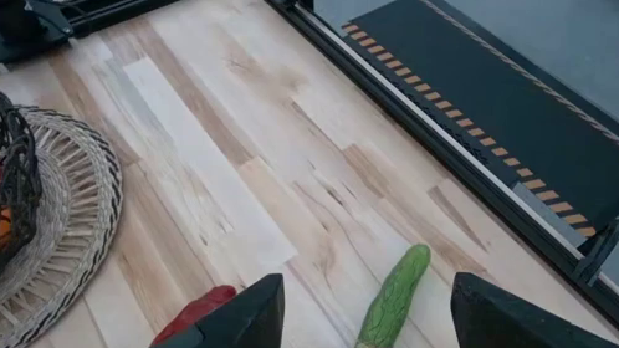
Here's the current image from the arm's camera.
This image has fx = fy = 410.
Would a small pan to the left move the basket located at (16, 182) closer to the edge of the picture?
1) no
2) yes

1

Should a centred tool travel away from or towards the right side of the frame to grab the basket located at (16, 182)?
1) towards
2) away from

2

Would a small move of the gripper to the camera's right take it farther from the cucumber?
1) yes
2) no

2

